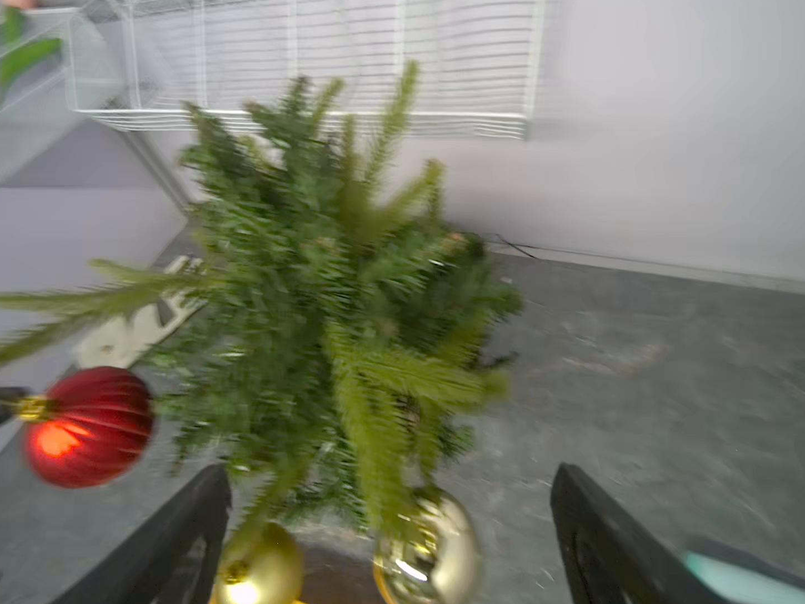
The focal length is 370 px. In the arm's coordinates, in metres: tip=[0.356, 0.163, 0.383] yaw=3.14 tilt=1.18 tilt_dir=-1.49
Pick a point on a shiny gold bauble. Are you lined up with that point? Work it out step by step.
Shiny gold bauble: at (426, 570)
Going straight down, the gripper lands at: (437, 556)
Offset right in the picture ≈ -0.006 m
Offset up in the picture ≈ -0.005 m
Picture right, in the arm's axes = (cos(yaw), sin(yaw)) = (cos(3.14), sin(3.14)) = (-1.000, 0.002)
Picture up, in the arm's axes = (-sin(yaw), cos(yaw)) = (-0.002, -1.000)
Move = offset right * picture right + offset up * picture up = -0.006 * (-1.000, 0.002) + (-0.005) * (-0.002, -1.000) = (0.006, 0.005) m
Target = tip + move = (0.356, 0.163) + (0.006, 0.005) = (0.362, 0.168) m
Distance to move = sqrt(0.006^2 + 0.005^2) = 0.008 m
Lined up (within 0.02 m)? 0.008 < 0.02, so yes
